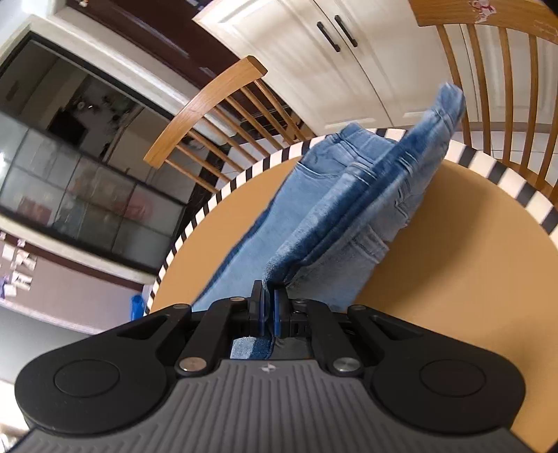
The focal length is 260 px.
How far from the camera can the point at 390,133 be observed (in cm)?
32.3

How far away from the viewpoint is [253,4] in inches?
25.12

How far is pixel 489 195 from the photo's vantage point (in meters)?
0.21

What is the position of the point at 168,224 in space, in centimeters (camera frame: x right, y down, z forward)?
(-82.6, -2.8, 199.2)

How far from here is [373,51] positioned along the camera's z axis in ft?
2.29

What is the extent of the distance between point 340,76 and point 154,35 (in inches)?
55.56

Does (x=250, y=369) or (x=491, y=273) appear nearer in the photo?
(x=250, y=369)

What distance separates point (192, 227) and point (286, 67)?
0.77m

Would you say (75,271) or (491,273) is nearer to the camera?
(491,273)

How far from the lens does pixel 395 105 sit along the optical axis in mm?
906

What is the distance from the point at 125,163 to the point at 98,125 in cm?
96.5

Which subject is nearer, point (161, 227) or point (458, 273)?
point (458, 273)

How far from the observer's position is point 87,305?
137.9 cm

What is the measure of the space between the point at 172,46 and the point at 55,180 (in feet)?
4.11

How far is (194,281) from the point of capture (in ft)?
1.62

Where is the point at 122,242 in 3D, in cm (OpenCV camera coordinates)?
(-110.2, 10.7, 171.8)

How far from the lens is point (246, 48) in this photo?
0.85 meters
